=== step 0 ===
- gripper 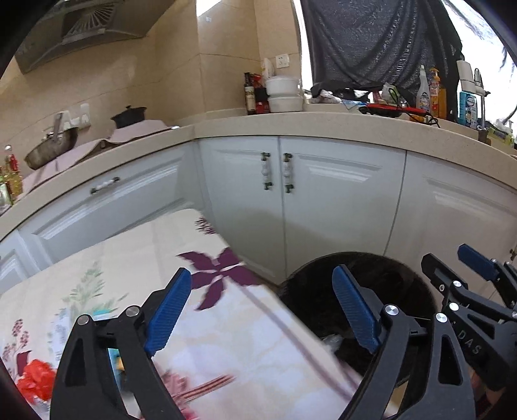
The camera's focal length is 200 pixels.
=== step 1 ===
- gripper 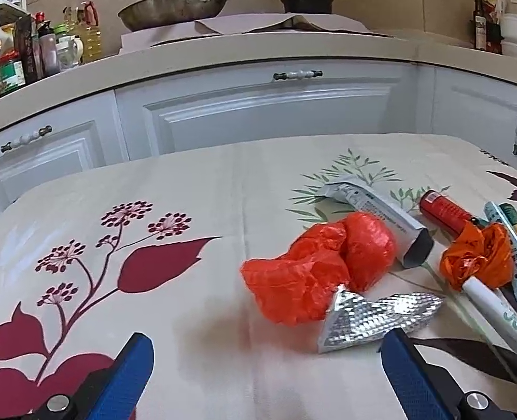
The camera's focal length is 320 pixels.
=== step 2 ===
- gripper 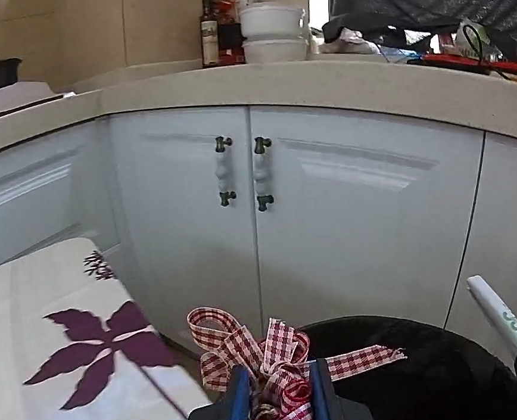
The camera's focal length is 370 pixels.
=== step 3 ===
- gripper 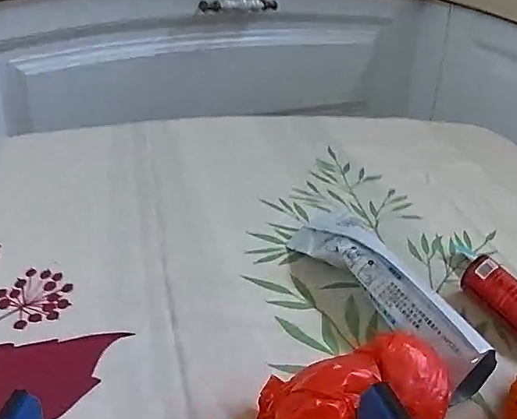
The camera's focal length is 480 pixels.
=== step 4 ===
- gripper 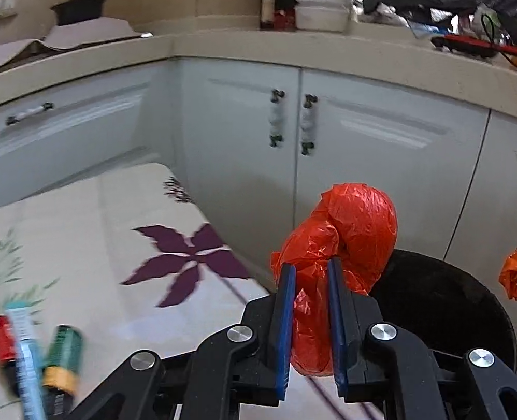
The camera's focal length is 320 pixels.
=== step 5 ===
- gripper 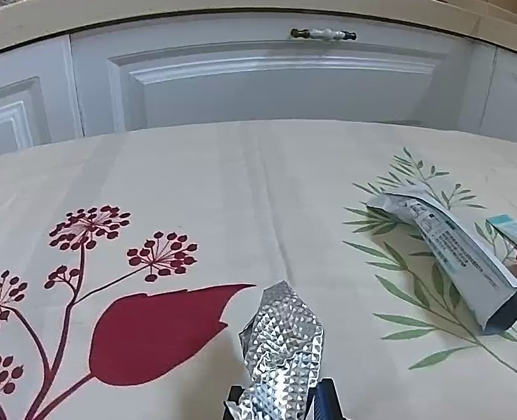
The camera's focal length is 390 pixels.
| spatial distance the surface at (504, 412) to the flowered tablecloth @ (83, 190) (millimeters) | 310 |
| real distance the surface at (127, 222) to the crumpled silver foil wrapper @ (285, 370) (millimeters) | 172 |
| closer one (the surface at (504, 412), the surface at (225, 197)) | surface at (504, 412) |
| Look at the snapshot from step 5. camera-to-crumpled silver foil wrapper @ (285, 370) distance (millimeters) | 105 |
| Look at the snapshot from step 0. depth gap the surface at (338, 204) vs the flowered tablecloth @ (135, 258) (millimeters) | 218 |
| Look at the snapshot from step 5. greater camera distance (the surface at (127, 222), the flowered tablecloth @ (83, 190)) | flowered tablecloth @ (83, 190) |
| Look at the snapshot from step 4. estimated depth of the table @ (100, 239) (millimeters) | 307 |
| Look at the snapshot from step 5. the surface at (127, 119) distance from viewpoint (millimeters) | 566 |
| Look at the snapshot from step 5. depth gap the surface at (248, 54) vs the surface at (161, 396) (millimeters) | 454 |
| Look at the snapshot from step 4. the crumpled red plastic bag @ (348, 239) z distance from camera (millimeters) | 128 |
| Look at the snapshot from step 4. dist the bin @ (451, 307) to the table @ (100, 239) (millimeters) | 427 |
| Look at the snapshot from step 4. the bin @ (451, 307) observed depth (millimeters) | 342 |
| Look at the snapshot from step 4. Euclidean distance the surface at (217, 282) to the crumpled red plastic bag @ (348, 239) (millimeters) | 156 |
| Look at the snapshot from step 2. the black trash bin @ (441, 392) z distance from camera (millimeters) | 308 |
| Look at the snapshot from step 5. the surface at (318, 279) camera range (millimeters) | 197 |
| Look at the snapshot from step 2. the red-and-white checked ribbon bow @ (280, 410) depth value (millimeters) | 98 |
